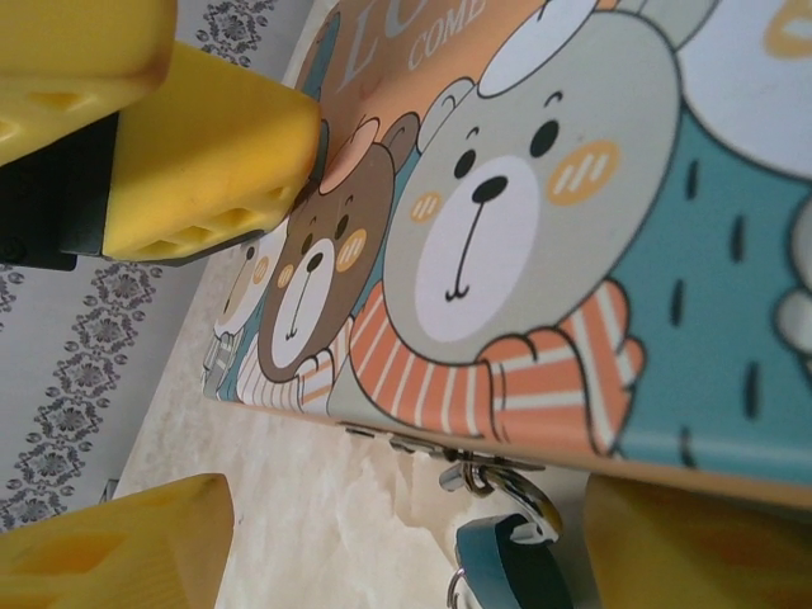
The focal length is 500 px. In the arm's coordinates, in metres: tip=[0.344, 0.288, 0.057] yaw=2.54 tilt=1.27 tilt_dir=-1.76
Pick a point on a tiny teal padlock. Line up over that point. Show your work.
Tiny teal padlock: pixel (514, 567)
Going straight down, the gripper lands at: (511, 519)
Offset right in the image ≈ -0.001 m
Offset up in the image ≈ -0.009 m
Image right, in the arm's axes = (cos(yaw), sin(yaw)) = (cos(2.54), sin(2.54)) = (-0.824, 0.566)
Image up, in the arm's axes = (-sin(yaw), cos(yaw)) = (-0.566, -0.824)
Move = offset right × image right + offset up × image up = -0.001 × (-0.824, 0.566) + (-0.009) × (-0.566, -0.824) = (0.006, 0.007) m
Target = tip + move = (0.344, 0.288) + (0.006, 0.007) = (0.350, 0.295) m
Distance to move = √(0.006² + 0.007²) = 0.009 m
Already lined up (within 0.02 m)? 0.009 < 0.02, so yes
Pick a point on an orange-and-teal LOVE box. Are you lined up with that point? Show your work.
Orange-and-teal LOVE box: pixel (596, 241)
Going straight down, the gripper lands at: (511, 519)
Offset right in the image ≈ 0.062 m
Offset up in the image ≈ 0.004 m
Image right, in the arm's axes = (cos(yaw), sin(yaw)) = (cos(2.54), sin(2.54)) = (-0.824, 0.566)
Image up, in the arm's axes = (-sin(yaw), cos(yaw)) = (-0.566, -0.824)
Move = offset right × image right + offset up × image up = 0.062 × (-0.824, 0.566) + 0.004 × (-0.566, -0.824) = (-0.053, 0.032) m
Target = tip + move = (0.344, 0.288) + (-0.053, 0.032) = (0.291, 0.320) m
Distance to move = √((-0.053)² + 0.032²) = 0.062 m
Lined up (within 0.02 m)? 0.062 ≥ 0.02, so no
